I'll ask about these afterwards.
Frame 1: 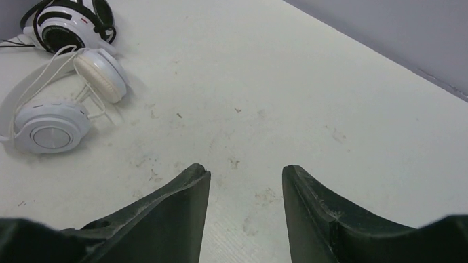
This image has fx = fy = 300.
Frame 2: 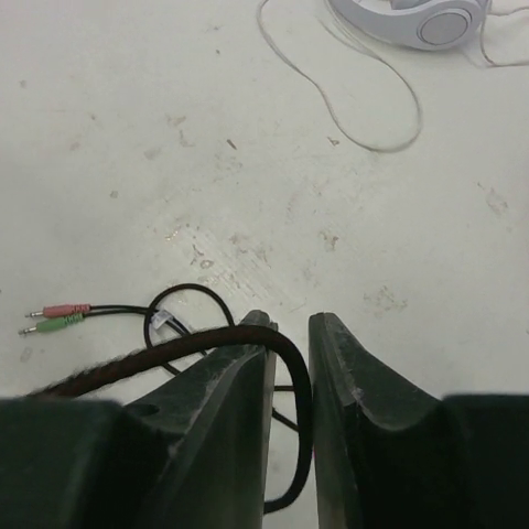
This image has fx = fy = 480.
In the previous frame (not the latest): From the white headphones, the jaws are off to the right as seen in the photo.
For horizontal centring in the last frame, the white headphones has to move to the left.
